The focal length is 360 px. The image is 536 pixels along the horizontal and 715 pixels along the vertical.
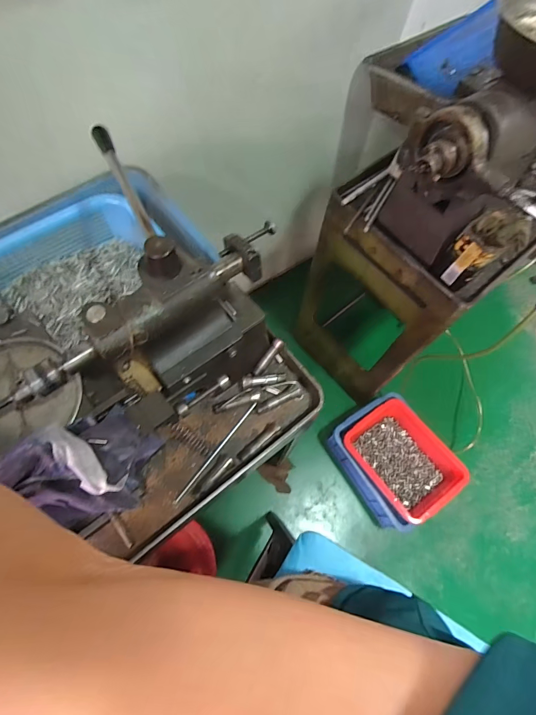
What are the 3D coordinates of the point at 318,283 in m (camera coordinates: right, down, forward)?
(0.164, -0.237, 1.150)

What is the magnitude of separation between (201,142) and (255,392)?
0.530m

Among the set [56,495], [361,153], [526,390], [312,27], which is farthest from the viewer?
[526,390]

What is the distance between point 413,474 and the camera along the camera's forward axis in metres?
1.111

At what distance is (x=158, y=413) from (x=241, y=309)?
0.661 ft

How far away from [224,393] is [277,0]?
2.303 ft

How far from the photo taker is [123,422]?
1.155 feet

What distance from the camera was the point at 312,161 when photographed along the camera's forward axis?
104.9cm

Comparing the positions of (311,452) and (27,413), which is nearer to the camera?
(27,413)

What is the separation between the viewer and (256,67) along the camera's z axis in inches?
27.34

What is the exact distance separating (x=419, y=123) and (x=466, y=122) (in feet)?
0.240

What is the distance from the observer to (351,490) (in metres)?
1.205

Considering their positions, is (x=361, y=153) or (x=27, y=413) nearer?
(x=27, y=413)

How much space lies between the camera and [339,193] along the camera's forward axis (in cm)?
76.4

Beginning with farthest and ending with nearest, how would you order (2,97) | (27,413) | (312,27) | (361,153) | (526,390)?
(526,390) → (361,153) → (312,27) → (2,97) → (27,413)

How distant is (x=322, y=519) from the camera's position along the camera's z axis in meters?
1.164

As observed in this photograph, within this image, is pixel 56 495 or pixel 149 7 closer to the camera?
pixel 56 495

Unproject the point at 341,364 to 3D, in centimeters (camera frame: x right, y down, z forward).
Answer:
(25.3, 2.4, 123.0)

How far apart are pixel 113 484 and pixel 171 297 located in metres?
0.192

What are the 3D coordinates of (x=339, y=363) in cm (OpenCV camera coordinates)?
(24.8, 2.2, 123.3)

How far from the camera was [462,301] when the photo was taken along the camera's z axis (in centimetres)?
67.9

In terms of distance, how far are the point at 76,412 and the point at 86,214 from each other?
376mm

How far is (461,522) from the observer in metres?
1.179
